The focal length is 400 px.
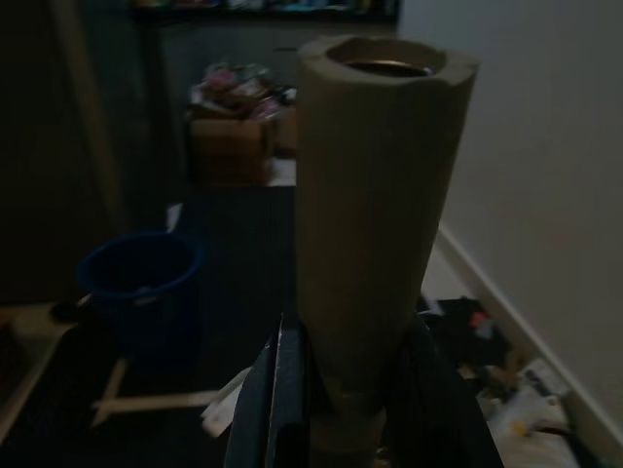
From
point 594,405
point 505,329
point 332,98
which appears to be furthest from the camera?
point 505,329

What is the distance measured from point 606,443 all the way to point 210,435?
2.622 feet

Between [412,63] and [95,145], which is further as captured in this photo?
[95,145]

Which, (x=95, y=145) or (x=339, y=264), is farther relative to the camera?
(x=95, y=145)

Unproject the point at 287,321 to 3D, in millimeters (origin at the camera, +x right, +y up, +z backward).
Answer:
(-5, -19, -82)

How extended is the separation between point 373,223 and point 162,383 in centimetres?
102.0

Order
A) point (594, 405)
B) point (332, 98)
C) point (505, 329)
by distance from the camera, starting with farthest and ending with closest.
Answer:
1. point (505, 329)
2. point (594, 405)
3. point (332, 98)

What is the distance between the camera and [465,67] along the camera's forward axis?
0.228ft

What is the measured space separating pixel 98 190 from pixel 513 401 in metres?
1.097

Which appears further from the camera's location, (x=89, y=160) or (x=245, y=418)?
(x=89, y=160)

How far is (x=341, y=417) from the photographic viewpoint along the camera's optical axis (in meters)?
0.088

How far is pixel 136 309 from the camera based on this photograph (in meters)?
0.849

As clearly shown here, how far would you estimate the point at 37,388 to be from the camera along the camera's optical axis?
921mm

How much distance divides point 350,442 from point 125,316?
88.2 centimetres

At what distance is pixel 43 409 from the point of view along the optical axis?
878 mm

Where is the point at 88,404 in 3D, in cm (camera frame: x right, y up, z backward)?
(-50.5, -39.6, -88.9)

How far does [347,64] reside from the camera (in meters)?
0.075

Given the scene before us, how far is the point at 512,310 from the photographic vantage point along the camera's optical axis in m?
1.073

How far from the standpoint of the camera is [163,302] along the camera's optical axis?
86.6cm

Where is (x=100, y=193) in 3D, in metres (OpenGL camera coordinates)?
(-0.551, 0.092, -1.029)

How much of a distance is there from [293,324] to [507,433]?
0.889 m

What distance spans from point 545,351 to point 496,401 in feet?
0.610

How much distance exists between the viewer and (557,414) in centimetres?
82.0
